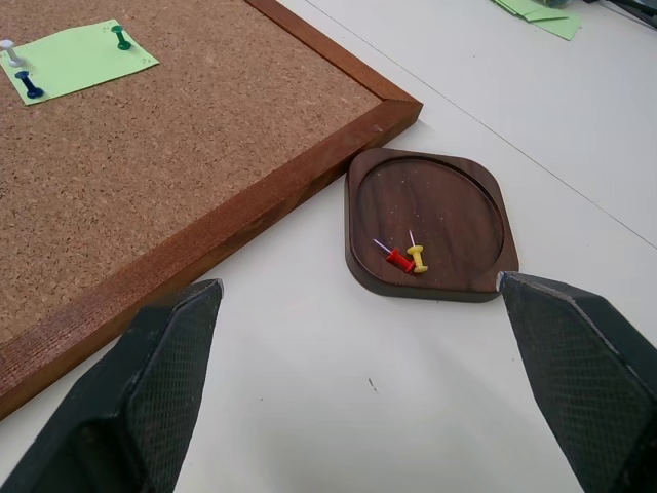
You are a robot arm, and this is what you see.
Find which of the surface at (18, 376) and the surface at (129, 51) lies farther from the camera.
surface at (129, 51)
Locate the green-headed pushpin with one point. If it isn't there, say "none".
(121, 37)
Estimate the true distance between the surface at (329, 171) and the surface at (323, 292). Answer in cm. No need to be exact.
7
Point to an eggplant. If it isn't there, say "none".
none
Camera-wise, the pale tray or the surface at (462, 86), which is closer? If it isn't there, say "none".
none
